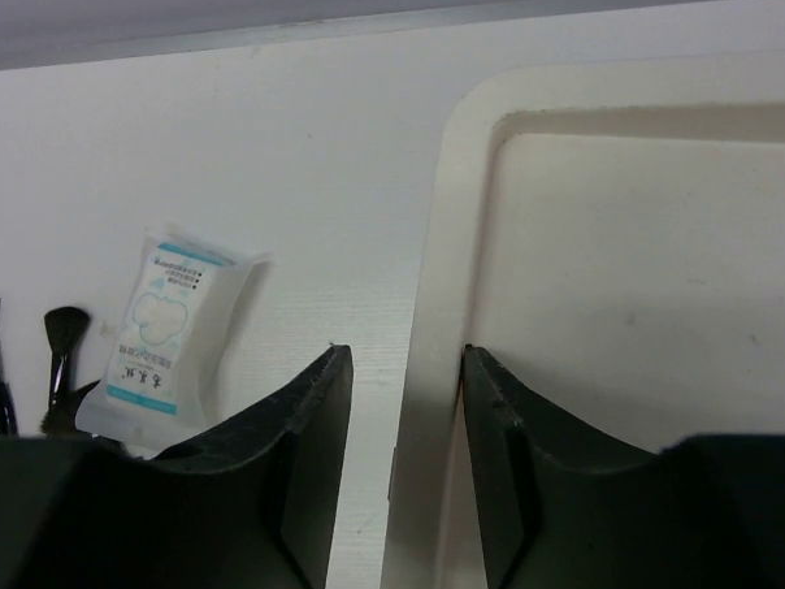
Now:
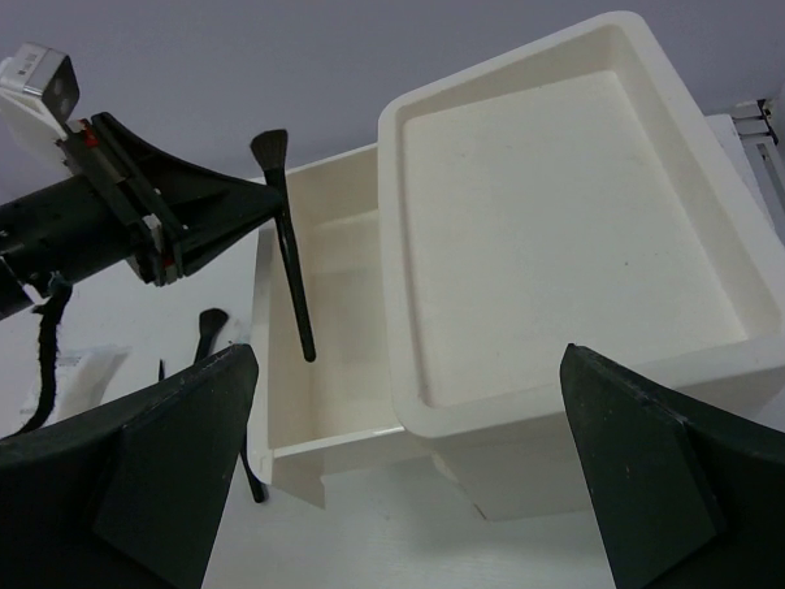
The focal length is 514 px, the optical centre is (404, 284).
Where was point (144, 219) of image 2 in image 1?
moved
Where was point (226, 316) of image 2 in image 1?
[87, 318]
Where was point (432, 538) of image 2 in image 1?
out of view
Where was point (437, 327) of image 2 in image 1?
out of view
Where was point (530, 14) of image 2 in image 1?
out of view
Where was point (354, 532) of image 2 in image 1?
out of view
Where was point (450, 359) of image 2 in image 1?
out of view
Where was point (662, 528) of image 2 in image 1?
on the gripper
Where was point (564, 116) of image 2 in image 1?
[723, 239]
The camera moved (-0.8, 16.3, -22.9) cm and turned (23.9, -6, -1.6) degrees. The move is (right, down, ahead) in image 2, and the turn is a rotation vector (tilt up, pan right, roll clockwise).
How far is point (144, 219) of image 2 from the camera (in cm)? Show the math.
Same point in image 1: it moved, so can't triangulate
Depth: about 28.8 cm
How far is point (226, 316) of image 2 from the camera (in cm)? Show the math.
Same point in image 1: (87, 318)
Lens distortion: small
With the camera's turn undone = (87, 318) rotated by (-23.9, 6, 1.6) degrees = (122, 535)
Disparity in y = 535 - 316 = 219 px
Pixels from centre = 535 - 284 = 251 px
Depth = (focal length * move down - pixels from centre * move ahead) / disparity = (514 * 16.3 - 251 * (-22.9)) / 219 = (8378.2 - (-5747.9)) / 219 = 14126.1 / 219 = 64.5 cm
